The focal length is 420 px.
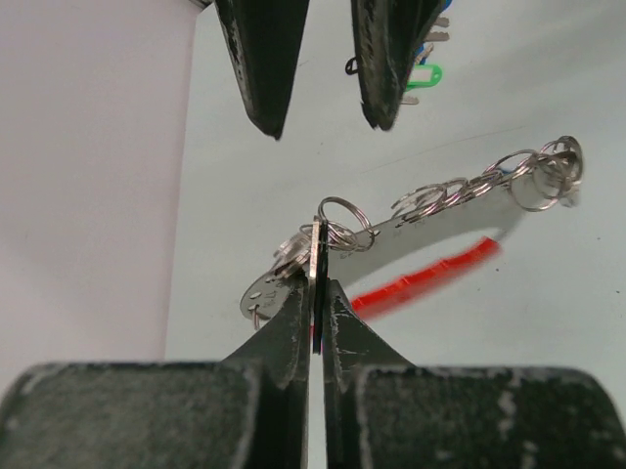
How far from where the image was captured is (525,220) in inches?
14.23

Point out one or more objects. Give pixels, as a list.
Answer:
- keyring (424, 278)

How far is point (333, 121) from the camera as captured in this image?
1.775ft

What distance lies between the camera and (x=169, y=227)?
0.766m

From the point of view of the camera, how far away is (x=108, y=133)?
2.315 feet

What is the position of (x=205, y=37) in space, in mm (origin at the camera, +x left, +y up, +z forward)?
(205, 379, 811)

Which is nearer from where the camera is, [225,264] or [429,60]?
[429,60]

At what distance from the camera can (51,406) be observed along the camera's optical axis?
3.3 centimetres

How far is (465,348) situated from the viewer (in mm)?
378

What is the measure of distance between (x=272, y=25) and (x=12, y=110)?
654 mm

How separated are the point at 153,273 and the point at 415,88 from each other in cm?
52.6

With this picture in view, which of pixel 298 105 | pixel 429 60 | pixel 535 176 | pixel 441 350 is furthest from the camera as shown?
pixel 298 105

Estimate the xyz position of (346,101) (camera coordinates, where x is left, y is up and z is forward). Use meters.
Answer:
(-0.043, 0.169, 0.531)

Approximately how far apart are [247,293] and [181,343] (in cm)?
19.7

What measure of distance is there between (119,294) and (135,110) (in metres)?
0.320

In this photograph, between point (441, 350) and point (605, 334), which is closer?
point (605, 334)

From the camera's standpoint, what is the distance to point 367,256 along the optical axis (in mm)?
460

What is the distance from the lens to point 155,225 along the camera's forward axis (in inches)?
29.36
